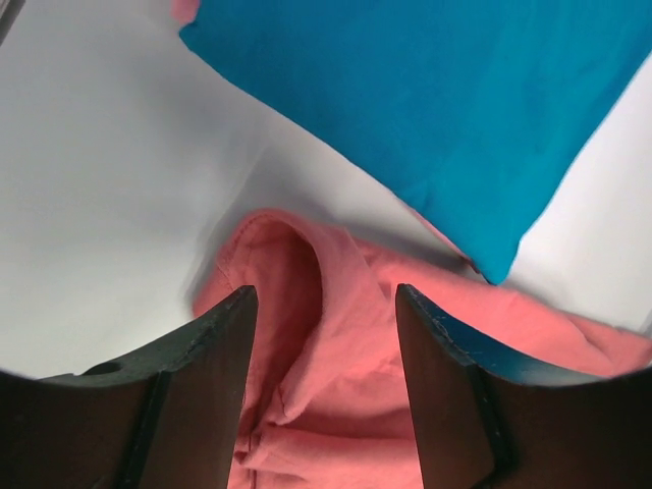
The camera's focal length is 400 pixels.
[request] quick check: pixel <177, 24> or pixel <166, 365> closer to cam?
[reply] Pixel <166, 365>
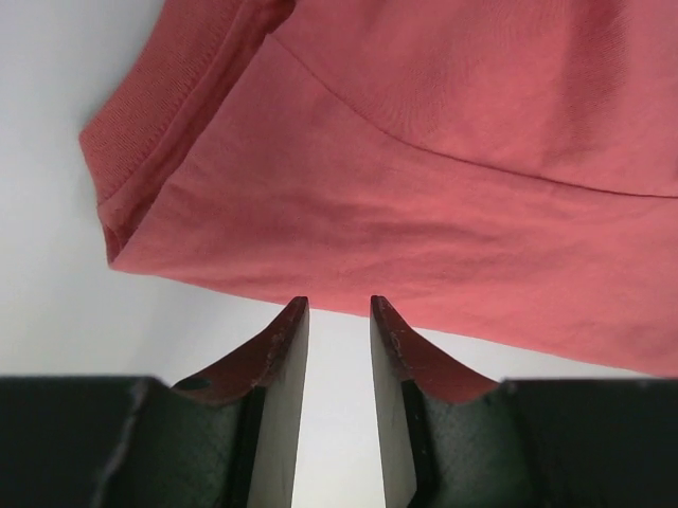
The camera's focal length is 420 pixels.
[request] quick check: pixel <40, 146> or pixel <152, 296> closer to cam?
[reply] Pixel <40, 146>
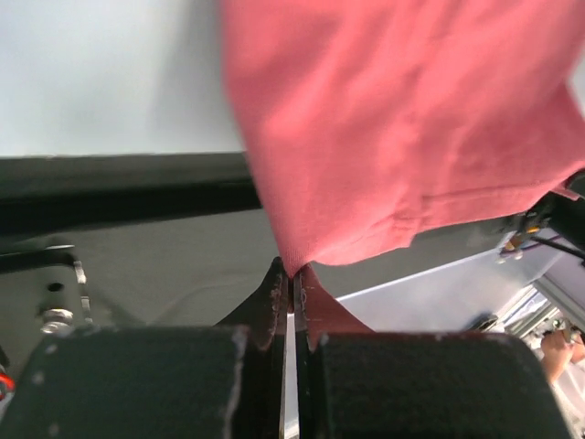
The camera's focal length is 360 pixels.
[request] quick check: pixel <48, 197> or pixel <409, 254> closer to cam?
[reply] Pixel <48, 197>
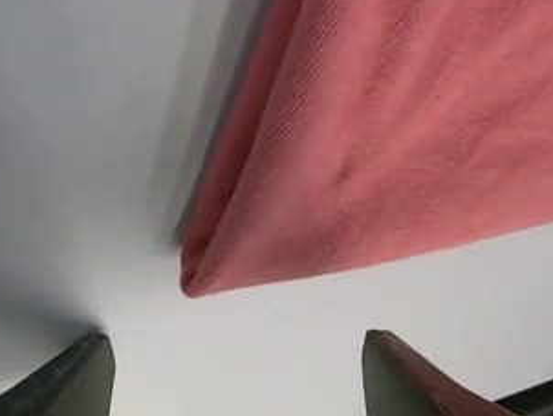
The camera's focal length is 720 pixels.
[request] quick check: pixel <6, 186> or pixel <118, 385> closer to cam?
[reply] Pixel <6, 186>
